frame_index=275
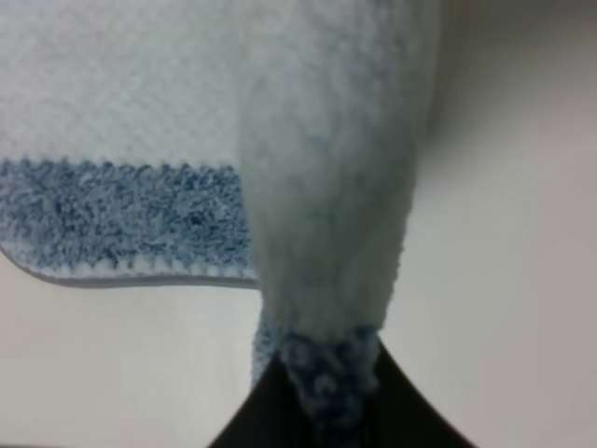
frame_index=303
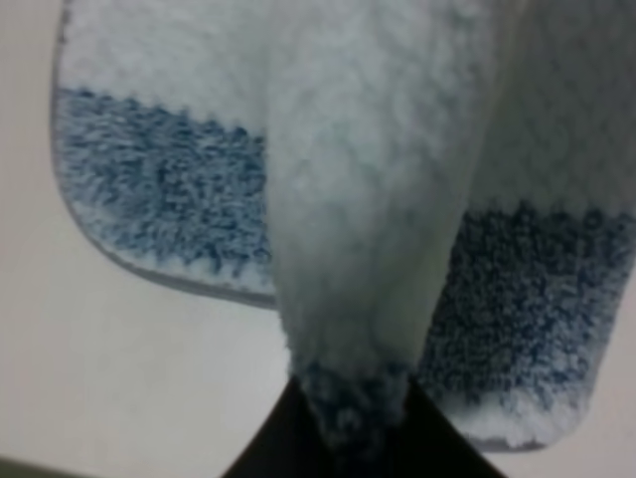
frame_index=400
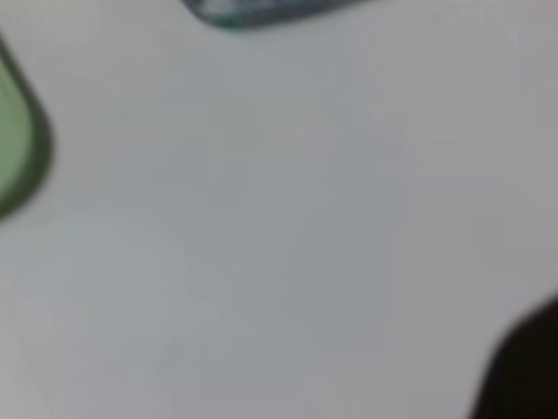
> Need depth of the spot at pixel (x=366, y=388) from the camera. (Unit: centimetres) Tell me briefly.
The depth is 34.1cm.
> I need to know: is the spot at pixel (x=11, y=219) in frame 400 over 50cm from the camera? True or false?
False
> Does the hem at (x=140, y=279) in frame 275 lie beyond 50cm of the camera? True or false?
False
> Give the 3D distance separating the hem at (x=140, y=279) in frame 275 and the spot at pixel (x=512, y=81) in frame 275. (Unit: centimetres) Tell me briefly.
17.3cm
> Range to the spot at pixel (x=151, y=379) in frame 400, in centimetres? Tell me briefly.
The depth is 33.7cm.
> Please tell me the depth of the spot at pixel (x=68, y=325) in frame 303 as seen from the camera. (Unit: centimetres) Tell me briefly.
It's about 21.5cm away.
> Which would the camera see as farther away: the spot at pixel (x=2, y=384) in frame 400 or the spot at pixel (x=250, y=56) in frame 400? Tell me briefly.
The spot at pixel (x=250, y=56) in frame 400 is farther.
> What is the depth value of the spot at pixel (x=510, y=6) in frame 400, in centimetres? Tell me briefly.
It's about 40.2cm away.
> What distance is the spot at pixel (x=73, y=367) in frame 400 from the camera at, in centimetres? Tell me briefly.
The spot at pixel (x=73, y=367) in frame 400 sits about 33.7cm away.
